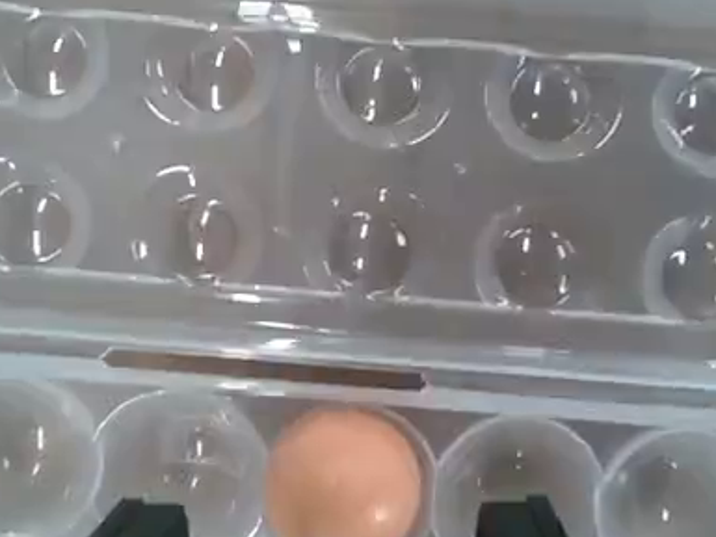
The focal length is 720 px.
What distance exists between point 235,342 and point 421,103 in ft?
0.27

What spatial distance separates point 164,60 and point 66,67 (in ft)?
0.09

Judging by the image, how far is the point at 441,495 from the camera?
0.660 ft

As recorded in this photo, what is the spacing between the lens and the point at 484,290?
0.20m

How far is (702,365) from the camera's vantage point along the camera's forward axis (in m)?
0.19

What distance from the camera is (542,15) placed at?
19.8 cm

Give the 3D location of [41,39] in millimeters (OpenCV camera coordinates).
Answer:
(-87, -63, 203)

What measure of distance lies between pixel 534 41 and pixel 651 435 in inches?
4.52

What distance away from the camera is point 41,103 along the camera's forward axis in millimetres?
203

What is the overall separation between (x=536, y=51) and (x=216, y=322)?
0.12 metres

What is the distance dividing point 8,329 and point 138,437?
0.150 feet

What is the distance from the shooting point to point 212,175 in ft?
0.67

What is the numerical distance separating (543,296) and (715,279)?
4.9 centimetres

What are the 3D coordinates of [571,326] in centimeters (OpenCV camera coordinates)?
(6.0, 1.6, 19.9)

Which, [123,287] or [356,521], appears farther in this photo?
[123,287]

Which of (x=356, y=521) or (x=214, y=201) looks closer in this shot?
(x=356, y=521)

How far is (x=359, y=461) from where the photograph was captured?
18.1 centimetres

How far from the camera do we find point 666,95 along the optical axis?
200 millimetres

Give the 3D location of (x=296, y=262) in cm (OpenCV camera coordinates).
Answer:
(-1.7, -0.1, 20.2)

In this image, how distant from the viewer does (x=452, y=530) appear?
0.666ft
